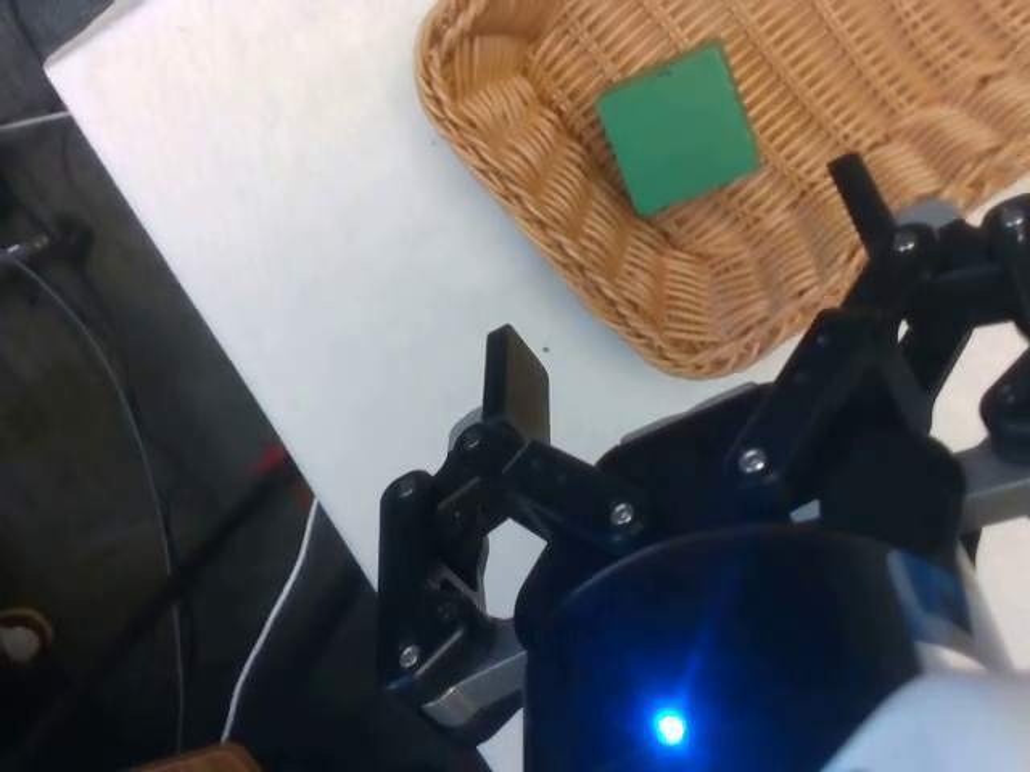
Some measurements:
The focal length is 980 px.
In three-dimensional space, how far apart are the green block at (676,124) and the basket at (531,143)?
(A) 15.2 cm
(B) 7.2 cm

(B)

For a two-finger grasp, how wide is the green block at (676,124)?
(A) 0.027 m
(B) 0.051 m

(B)

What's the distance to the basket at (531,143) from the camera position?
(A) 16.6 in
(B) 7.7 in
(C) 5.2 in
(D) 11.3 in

(A)

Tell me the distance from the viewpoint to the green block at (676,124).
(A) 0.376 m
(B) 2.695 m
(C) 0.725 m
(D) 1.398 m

(A)

